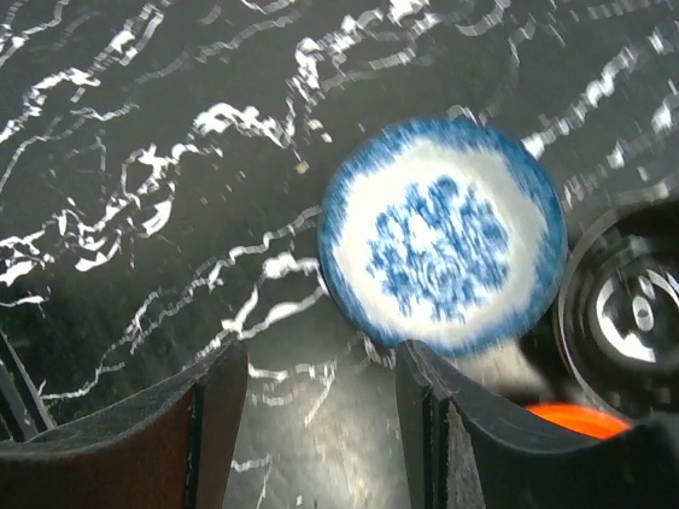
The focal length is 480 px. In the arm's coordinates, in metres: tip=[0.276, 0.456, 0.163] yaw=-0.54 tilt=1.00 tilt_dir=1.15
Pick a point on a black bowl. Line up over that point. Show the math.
Black bowl: at (644, 296)
Spot straight below the gripper: (366, 347)
Error right in the image ≈ 0.154 m
Error up in the image ≈ 0.028 m
Image right, in the arm's axes = (cos(yaw), sin(yaw)) = (cos(-0.54), sin(-0.54)) = (0.858, -0.514)
Image up, in the arm's axes = (-sin(yaw), cos(yaw)) = (0.514, 0.858)
Move = error right · image right + error up · image up = 0.154 · (0.858, -0.514) + 0.028 · (0.514, 0.858) = (0.147, -0.055) m
New position = tip + move = (0.276, 0.456) + (0.147, -0.055) = (0.423, 0.401) m
Distance to move = √(0.147² + (-0.055)²) = 0.157 m
Lined up before moving (within 0.02 m)? 0.157 ≥ 0.02, so no
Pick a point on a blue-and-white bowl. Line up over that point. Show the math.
Blue-and-white bowl: at (444, 246)
Spot straight below the gripper: (366, 347)
Error right in the image ≈ 0.046 m
Error up in the image ≈ 0.058 m
Image right, in the arm's axes = (cos(yaw), sin(yaw)) = (cos(-0.54), sin(-0.54)) = (0.858, -0.514)
Image up, in the arm's axes = (-sin(yaw), cos(yaw)) = (0.514, 0.858)
Move = error right · image right + error up · image up = 0.046 · (0.858, -0.514) + 0.058 · (0.514, 0.858) = (0.069, 0.026) m
New position = tip + move = (0.276, 0.456) + (0.069, 0.026) = (0.345, 0.482) m
Distance to move = √(0.069² + 0.026²) = 0.074 m
Lined up before moving (within 0.02 m)? 0.074 ≥ 0.02, so no
